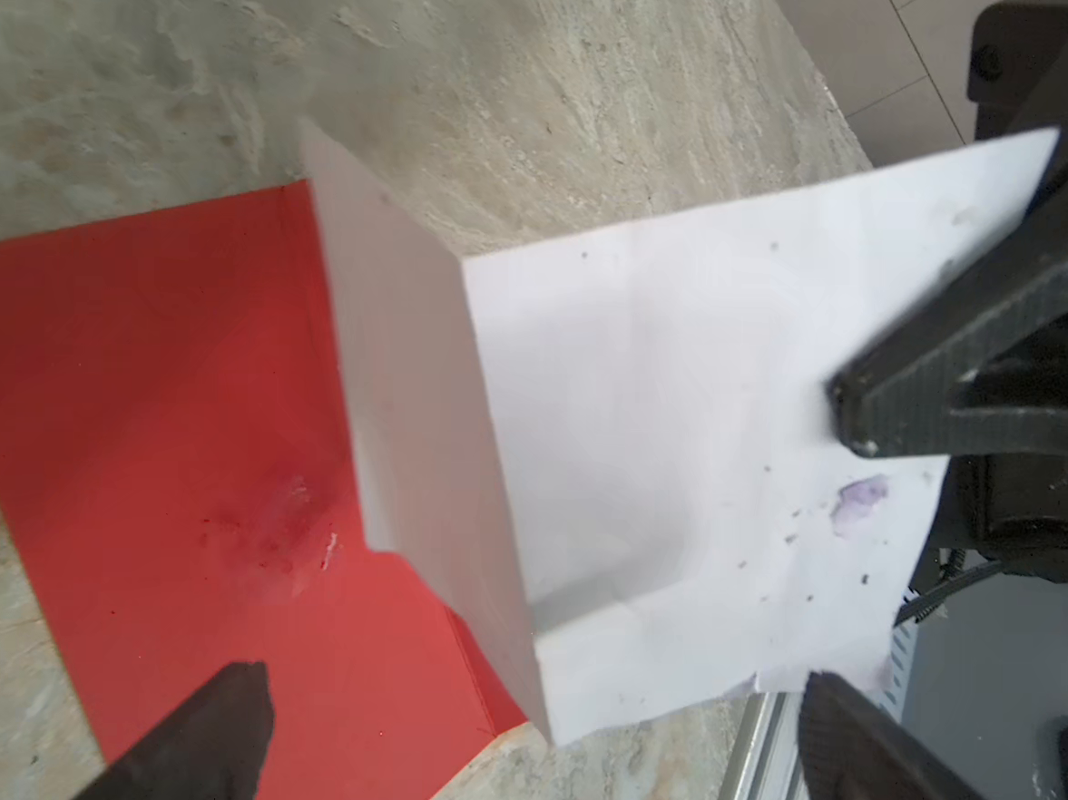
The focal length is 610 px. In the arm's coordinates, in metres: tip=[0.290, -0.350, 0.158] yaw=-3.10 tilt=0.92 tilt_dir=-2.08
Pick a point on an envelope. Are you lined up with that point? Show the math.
Envelope: pixel (148, 404)
Going straight down, the gripper lands at: (291, 607)
Error right in the image ≈ -0.052 m
Error up in the image ≈ 0.061 m
Image right, in the arm's axes = (cos(yaw), sin(yaw)) = (cos(-3.10), sin(-3.10)) = (-0.999, -0.042)
Image up, in the arm's axes = (-sin(yaw), cos(yaw)) = (0.042, -0.999)
Move = error right × image right + error up × image up = -0.052 × (-0.999, -0.042) + 0.061 × (0.042, -0.999) = (0.055, -0.059) m
Goal = tip + move = (0.290, -0.350) + (0.055, -0.059) = (0.345, -0.409) m
Length of the move = √(0.055² + (-0.059)²) = 0.081 m
Lined up (within 0.02 m)? 0.081 ≥ 0.02, so no
